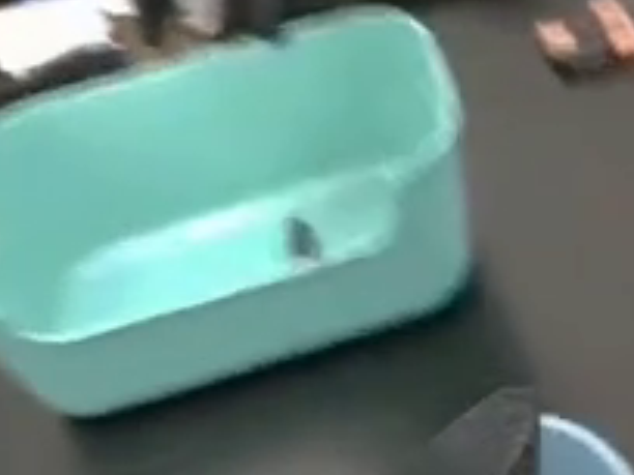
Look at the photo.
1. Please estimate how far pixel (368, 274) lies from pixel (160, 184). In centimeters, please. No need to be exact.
17 cm
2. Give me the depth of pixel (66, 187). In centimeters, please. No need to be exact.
53 cm
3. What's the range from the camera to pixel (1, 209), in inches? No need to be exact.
20 in
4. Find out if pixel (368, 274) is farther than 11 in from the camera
yes
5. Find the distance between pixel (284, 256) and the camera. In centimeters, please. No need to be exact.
52 cm
